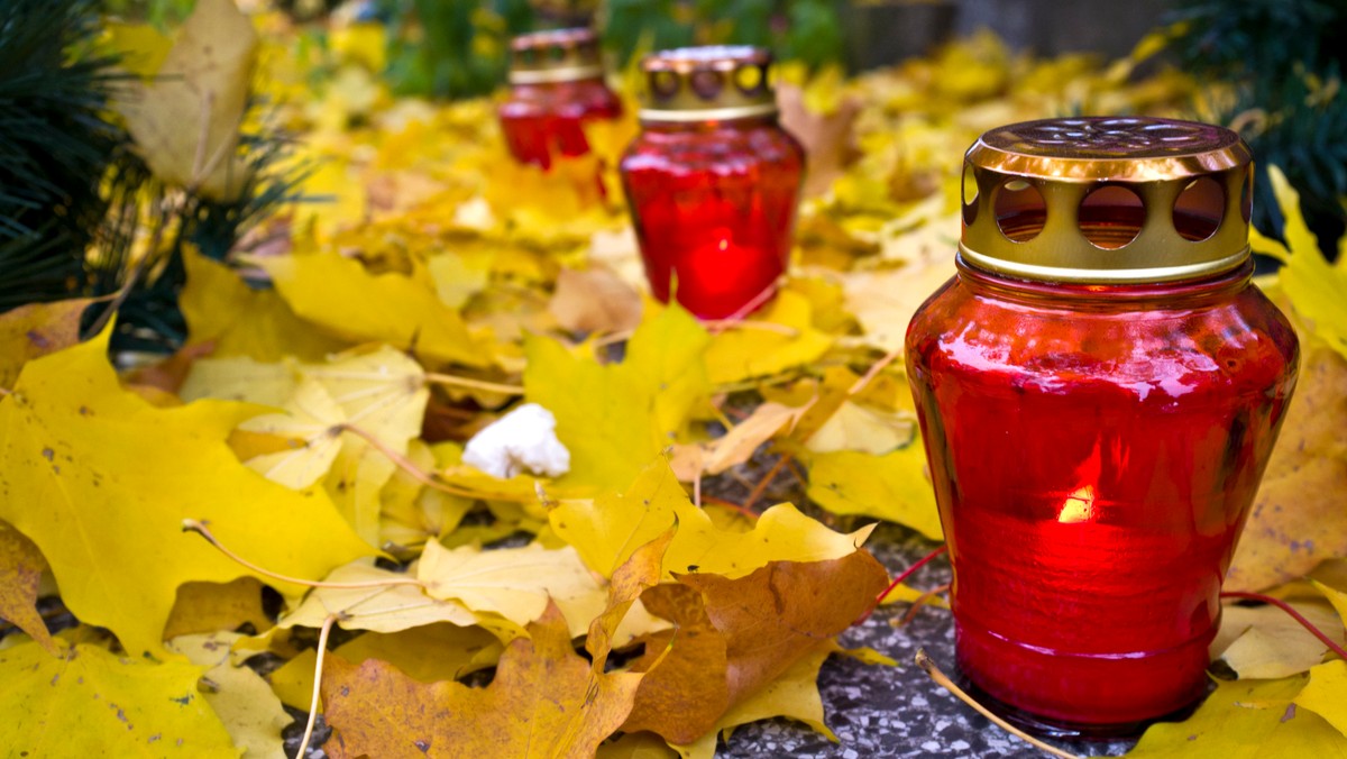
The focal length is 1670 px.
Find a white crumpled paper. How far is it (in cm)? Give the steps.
Position in the image: (519, 445)
Endpoints: (464, 449), (560, 442)
Size in pixels = √((560 - 464)² + (449 - 442)²) = 96 px
Real size ≈ 3.3 cm
Distance from the camera = focal length · real size / size in pixels = 1670 · 3.3 / 96 = 57.4 cm
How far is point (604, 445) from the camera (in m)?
0.572
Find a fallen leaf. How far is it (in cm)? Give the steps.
Position in the image: (695, 530)
Endpoints: (547, 517), (857, 546)
Size in pixels = √((857 - 547)² + (546 - 517)²) = 311 px
Real size ≈ 8.2 cm
Distance from the camera = focal length · real size / size in pixels = 1670 · 8.2 / 311 = 44.0 cm
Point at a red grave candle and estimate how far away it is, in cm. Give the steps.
Position in the image: (1096, 414)
Endpoints: (1079, 727), (1117, 122)
Size in pixels = √((1117 - 1079)² + (727 - 122)²) = 606 px
Real size ≈ 15.1 cm
Distance from the camera = focal length · real size / size in pixels = 1670 · 15.1 / 606 = 41.6 cm
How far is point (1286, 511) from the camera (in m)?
0.503
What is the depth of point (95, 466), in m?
0.508
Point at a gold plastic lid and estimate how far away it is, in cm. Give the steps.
Position in the image: (1107, 200)
Endpoints: (964, 202), (1251, 197)
Size in pixels = √((1251 - 964)² + (202 - 197)²) = 287 px
Real size ≈ 6.9 cm
Distance from the camera = focal length · real size / size in pixels = 1670 · 6.9 / 287 = 40.1 cm
